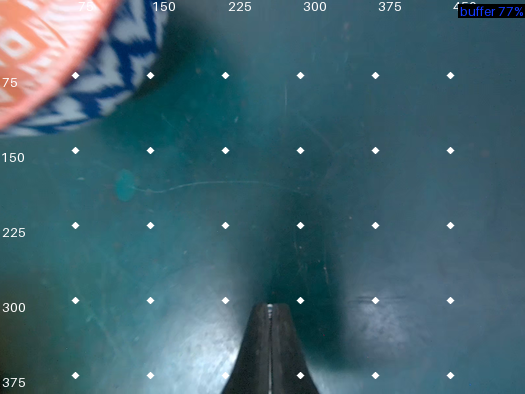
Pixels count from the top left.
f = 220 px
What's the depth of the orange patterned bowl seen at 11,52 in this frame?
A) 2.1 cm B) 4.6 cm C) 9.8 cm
C
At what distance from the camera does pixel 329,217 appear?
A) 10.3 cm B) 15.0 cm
A
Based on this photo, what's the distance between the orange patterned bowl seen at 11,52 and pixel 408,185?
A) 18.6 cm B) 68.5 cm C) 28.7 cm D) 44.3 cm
A
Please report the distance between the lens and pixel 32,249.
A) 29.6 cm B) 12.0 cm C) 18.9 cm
B
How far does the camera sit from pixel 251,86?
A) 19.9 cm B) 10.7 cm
B
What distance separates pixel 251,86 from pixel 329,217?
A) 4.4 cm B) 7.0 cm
B
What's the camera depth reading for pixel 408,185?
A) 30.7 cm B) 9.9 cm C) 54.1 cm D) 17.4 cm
B
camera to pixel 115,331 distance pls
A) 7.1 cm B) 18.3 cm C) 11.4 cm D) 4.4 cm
C
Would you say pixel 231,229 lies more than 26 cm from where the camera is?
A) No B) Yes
A
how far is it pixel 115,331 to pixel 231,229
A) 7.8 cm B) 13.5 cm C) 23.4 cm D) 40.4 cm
A
